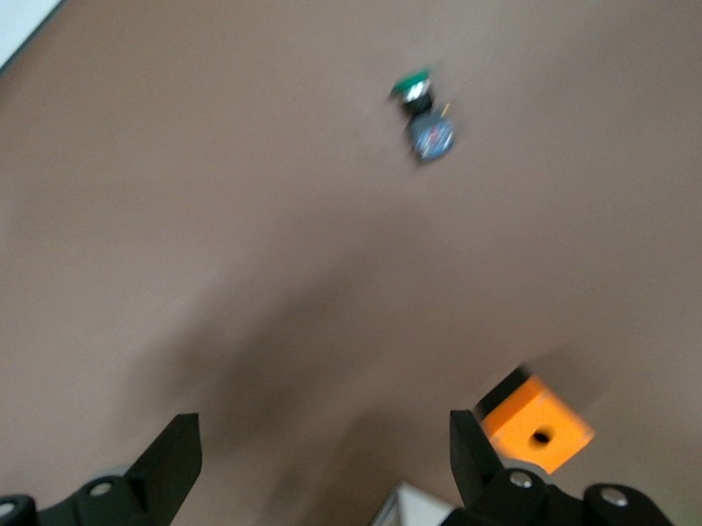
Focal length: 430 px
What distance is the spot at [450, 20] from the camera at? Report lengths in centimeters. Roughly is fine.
40 cm

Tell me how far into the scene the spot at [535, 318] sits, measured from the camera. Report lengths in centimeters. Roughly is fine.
47 cm

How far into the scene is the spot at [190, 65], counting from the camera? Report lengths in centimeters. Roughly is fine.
42 cm

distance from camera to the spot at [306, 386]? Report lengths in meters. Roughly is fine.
0.50 m

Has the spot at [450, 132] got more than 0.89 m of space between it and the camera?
no

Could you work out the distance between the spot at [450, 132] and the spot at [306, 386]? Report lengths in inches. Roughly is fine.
13 in

